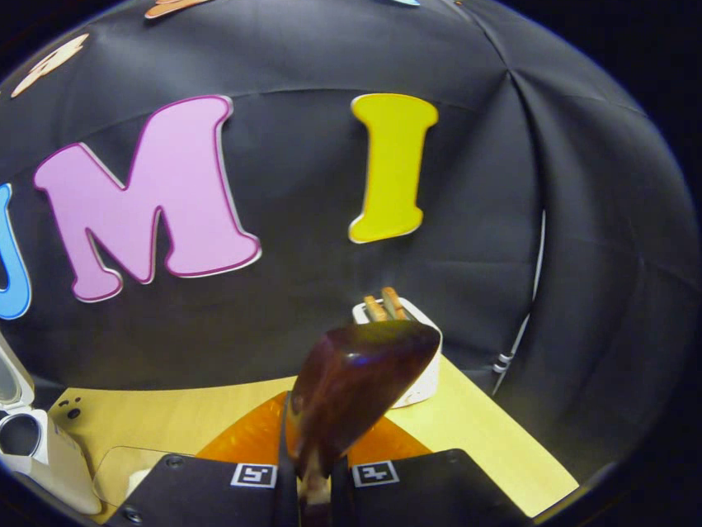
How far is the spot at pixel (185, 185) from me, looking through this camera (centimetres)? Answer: The spot at pixel (185, 185) sits about 30.1 centimetres away.
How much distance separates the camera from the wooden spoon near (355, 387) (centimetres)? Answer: Approximately 5.5 centimetres.
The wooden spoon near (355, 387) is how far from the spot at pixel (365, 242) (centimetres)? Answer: The distance is about 42.9 centimetres.
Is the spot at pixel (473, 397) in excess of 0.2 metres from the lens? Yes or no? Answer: yes
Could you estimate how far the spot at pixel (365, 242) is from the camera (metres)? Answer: It's about 0.477 metres away.
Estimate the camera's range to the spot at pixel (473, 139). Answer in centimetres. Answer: That's 44.7 centimetres.
